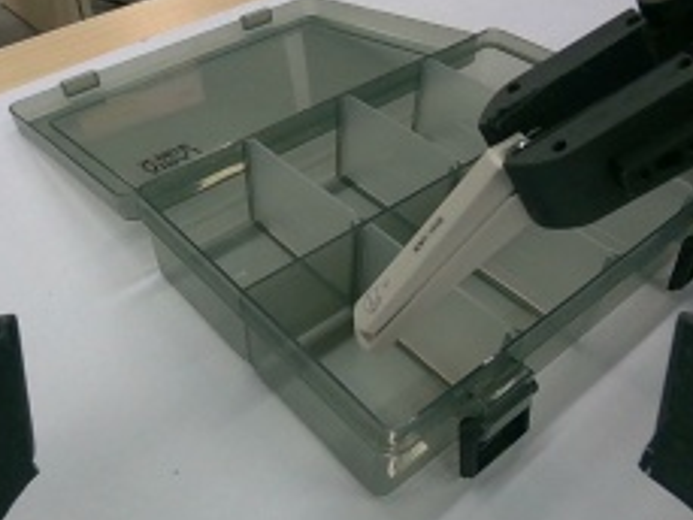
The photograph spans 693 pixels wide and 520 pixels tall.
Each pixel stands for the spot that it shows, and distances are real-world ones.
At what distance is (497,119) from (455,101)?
5.88 inches

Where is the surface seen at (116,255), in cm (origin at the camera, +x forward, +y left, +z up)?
(26.2, 9.5, 0.2)

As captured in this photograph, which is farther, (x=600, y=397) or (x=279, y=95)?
(x=279, y=95)

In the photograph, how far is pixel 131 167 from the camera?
0.29 m

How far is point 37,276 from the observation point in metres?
0.25

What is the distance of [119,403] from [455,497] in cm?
11.1

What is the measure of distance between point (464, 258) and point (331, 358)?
0.08m

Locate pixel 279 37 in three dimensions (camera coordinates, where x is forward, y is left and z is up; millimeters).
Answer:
(399, 41, 134)

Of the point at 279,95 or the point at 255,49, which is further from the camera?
the point at 255,49

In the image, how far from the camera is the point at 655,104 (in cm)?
13.3

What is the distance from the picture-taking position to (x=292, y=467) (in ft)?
0.65

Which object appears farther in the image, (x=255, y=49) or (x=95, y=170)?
(x=255, y=49)

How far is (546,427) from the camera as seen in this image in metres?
0.21

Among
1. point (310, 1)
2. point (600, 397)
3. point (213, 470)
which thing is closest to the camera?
point (213, 470)

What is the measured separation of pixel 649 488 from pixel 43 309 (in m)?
0.21

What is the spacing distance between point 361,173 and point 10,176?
0.16 metres

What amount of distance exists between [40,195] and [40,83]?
10.5cm

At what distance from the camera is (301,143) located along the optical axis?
0.902 feet

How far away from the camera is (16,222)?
273 mm

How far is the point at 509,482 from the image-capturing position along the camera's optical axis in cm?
19.9

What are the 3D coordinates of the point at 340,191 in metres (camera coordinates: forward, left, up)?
(0.294, 0.004, 0.030)

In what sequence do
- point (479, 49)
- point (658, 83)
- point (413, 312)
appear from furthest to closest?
point (479, 49), point (413, 312), point (658, 83)

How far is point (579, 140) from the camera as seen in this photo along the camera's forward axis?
0.450 feet
